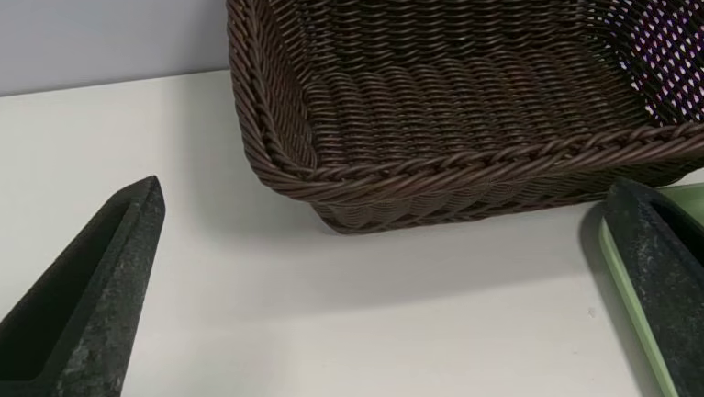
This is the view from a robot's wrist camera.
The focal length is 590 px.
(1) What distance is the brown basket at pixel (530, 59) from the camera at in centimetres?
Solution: The distance between the lens and the brown basket at pixel (530, 59) is 43.4 cm.
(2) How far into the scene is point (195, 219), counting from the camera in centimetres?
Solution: From the look of it, point (195, 219) is 37.2 cm from the camera.
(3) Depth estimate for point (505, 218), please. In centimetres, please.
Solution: Point (505, 218) sits 36.9 cm from the camera.
